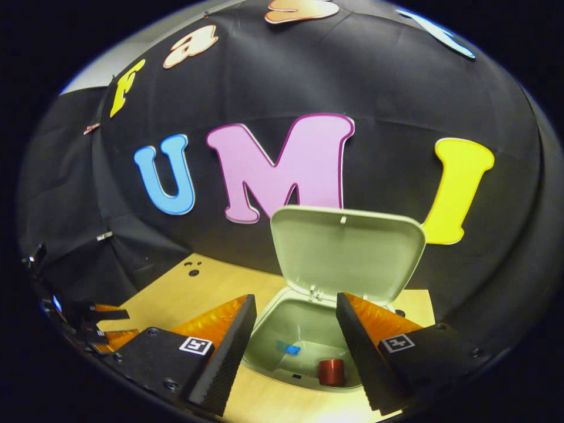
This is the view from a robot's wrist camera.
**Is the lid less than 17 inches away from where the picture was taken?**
Yep.

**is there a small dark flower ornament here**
Nope.

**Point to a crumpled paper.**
Crumpled paper not visible.

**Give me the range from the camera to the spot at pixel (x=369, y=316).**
3.6 inches.

